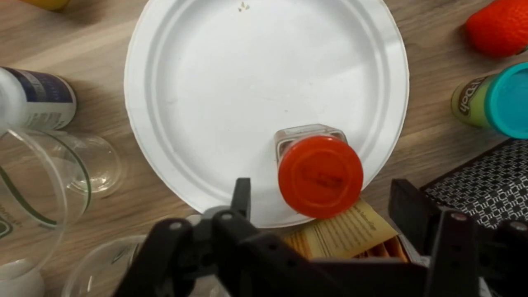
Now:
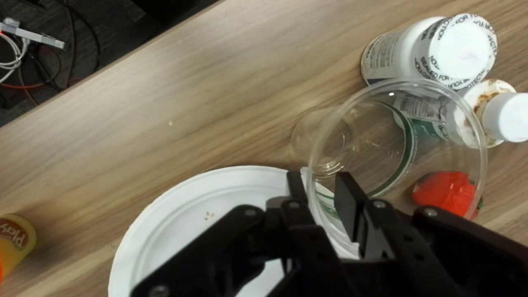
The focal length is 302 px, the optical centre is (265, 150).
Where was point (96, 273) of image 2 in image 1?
[118, 47]
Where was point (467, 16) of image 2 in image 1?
out of view
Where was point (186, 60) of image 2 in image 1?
out of view
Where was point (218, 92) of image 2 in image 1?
out of view
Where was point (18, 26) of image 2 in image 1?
out of view
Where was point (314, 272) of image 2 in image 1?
on the gripper
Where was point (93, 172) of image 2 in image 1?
out of view
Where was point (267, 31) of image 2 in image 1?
out of view
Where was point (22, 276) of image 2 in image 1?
[48, 33]
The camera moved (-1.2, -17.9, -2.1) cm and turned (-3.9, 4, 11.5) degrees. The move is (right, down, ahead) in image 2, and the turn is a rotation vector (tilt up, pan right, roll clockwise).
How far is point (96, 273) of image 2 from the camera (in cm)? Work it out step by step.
In image 1: (118, 47)
Lens distortion: small
With the camera's turn undone = (118, 47) rotated by (3.9, -4, -11.5) degrees = (66, 55)
Disparity in y = 55 - 273 = -218 px
Pixels from centre = 55 - 150 = -95 px
Depth = (focal length · move down - pixels from centre · move ahead) / disparity = (302 · (-17.9) - (-95) · (-2.1)) / (-218) = (-5405.8 - 199.5) / (-218) = -5605.3 / (-218) = 25.7 cm
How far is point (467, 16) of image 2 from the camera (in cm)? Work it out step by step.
In image 1: out of view, so can't triangulate
Depth ≈ 16.0 cm
